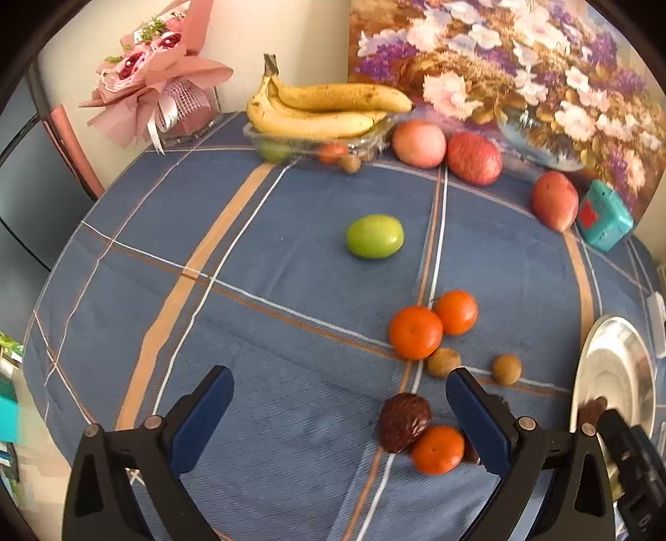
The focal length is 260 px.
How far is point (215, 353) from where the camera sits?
19.7cm

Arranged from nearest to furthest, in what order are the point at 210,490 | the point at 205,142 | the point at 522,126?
the point at 210,490
the point at 522,126
the point at 205,142

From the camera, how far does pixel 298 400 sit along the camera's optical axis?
18.0cm

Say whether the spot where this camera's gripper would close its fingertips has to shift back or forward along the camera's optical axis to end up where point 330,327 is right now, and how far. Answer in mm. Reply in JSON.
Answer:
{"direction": "forward", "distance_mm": 76}

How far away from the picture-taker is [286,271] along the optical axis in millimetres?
232

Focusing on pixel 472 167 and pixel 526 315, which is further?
pixel 472 167

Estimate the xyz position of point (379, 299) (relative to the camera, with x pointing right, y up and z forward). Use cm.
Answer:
(3.6, -0.7, 21.6)

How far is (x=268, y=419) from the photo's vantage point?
0.566 ft

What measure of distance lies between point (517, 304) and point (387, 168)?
224 millimetres

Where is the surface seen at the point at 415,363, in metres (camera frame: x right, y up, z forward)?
(0.062, -0.057, 0.190)

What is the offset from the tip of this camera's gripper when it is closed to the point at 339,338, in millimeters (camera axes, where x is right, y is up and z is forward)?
(2, -2, 71)

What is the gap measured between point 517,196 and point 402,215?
0.20 meters

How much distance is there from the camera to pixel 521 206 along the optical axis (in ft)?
0.89

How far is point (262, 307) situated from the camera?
216mm

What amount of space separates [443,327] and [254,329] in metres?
0.15

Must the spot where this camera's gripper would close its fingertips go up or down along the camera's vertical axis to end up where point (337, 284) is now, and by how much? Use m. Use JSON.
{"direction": "up", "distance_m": 0.041}

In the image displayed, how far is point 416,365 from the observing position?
0.621ft

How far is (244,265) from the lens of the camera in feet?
0.78

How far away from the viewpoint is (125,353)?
19.4 cm

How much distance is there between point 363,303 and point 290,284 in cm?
6.7

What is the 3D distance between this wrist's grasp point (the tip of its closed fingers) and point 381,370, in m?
0.07

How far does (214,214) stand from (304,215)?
4.50 inches

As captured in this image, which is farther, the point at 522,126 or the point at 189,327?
the point at 522,126

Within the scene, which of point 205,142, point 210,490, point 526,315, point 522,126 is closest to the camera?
point 210,490

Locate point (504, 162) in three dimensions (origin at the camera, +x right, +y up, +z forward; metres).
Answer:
(0.258, 0.199, 0.294)

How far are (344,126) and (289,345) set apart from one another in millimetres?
245

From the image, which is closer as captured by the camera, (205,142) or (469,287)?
(469,287)
